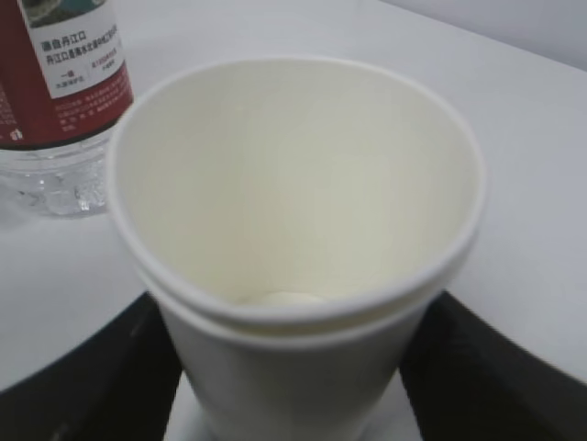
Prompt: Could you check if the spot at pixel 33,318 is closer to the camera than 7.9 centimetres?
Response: No

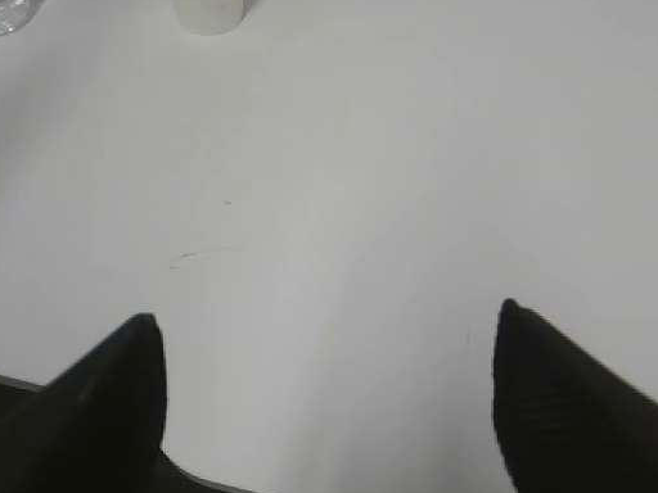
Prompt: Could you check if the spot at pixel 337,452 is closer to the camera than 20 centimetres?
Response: No

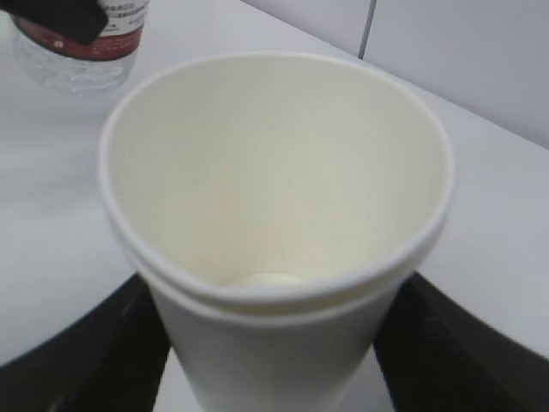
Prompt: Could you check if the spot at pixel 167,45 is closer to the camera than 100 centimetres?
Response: Yes

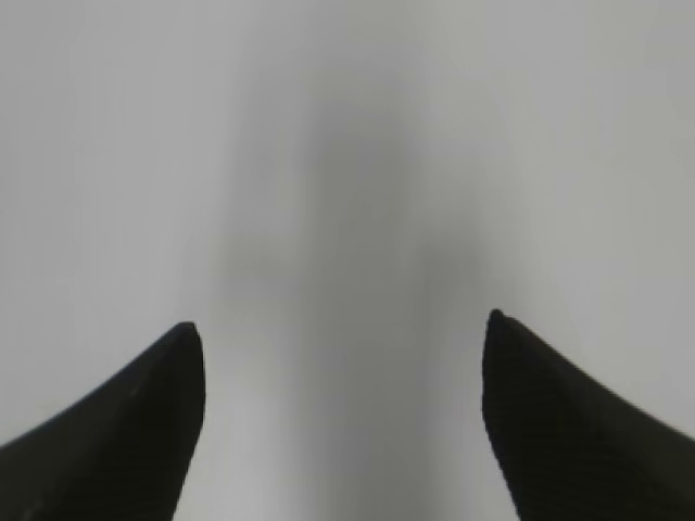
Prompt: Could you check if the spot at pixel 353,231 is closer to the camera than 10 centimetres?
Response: No

